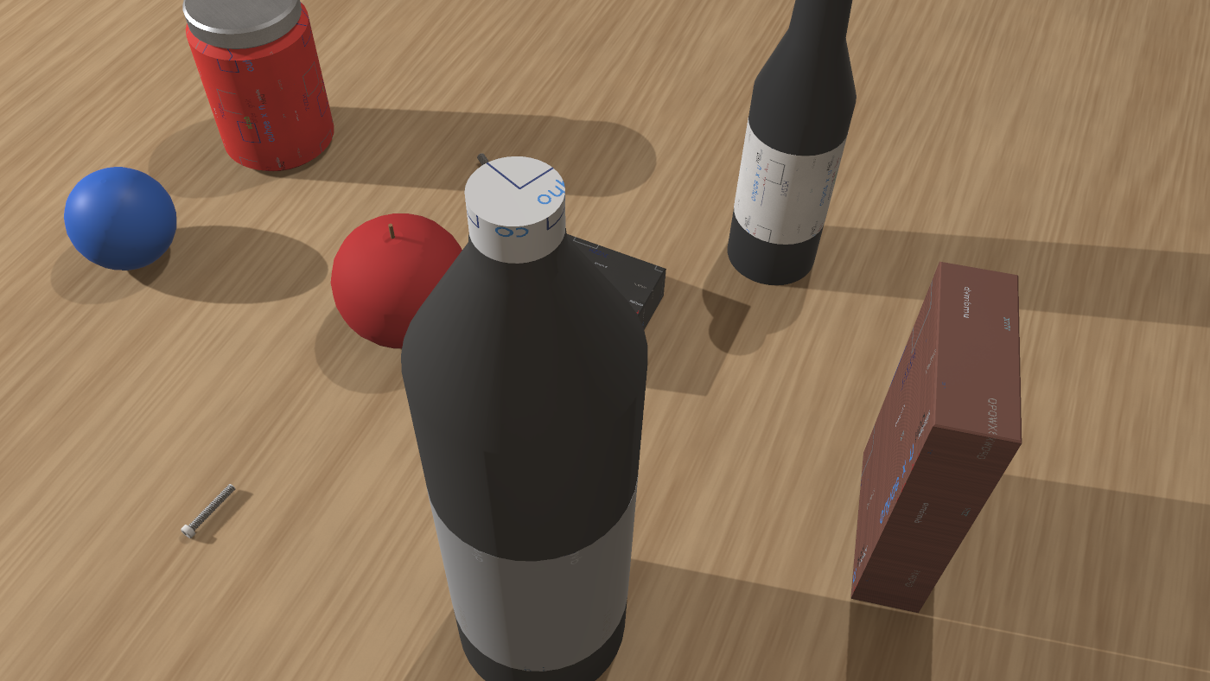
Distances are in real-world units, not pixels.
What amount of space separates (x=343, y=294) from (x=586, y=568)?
0.27m

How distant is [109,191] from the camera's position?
2.163 ft

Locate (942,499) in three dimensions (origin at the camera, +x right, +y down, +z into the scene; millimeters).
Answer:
(152, 72, 479)

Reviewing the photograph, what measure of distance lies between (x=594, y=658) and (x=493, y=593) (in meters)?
0.10

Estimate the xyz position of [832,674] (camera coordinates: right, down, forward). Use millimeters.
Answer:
(117, 172, 546)

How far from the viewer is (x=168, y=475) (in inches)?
24.03

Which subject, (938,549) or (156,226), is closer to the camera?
(938,549)

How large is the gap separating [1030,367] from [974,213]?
0.14 meters

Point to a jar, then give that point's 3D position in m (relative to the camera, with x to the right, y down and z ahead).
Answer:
[261,79], at (-0.226, -0.172, 0.699)

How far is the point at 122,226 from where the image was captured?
66.0 cm

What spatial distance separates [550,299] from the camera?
0.33m

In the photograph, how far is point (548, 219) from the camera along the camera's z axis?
31.1cm

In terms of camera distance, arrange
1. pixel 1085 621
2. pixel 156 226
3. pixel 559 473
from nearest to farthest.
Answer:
pixel 559 473
pixel 1085 621
pixel 156 226

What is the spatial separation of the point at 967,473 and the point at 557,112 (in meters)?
0.47

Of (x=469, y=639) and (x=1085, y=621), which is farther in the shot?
(x=1085, y=621)

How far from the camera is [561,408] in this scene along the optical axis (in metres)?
0.35

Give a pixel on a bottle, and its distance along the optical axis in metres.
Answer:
[529, 433], 0.349 metres

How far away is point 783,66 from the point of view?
1.943ft

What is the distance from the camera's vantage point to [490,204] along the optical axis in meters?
0.31
